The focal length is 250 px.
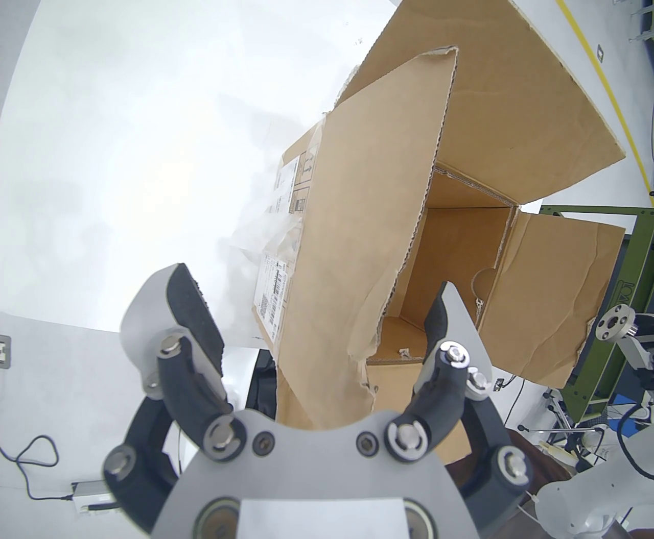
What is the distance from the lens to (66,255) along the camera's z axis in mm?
273

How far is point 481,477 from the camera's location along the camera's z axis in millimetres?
63

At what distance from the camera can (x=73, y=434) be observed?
34.6cm

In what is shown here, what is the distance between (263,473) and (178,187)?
0.34 metres

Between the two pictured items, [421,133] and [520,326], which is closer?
[421,133]

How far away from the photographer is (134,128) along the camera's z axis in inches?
10.90

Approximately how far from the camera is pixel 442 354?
0.08 meters

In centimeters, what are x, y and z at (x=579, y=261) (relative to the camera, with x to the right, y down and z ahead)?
(32.8, -1.2, 28.3)

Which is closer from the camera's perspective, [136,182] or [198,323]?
[198,323]

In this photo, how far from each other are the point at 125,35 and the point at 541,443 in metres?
3.90

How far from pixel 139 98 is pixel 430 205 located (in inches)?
18.22

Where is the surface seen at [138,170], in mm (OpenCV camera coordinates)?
(-218, -123, 286)

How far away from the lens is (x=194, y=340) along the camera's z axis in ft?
0.27

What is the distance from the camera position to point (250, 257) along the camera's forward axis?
361 mm

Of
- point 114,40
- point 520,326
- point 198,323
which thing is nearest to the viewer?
point 198,323

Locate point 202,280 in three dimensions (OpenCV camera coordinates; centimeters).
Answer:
(-16.1, 1.3, 34.0)

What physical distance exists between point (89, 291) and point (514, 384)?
2.94 meters

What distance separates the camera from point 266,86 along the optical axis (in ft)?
1.06

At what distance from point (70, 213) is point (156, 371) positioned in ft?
1.04

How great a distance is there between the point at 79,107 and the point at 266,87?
0.22 m

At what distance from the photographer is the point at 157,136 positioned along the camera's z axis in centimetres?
28.8

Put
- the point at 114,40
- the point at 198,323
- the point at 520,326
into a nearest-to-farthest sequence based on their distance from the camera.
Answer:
the point at 198,323
the point at 114,40
the point at 520,326
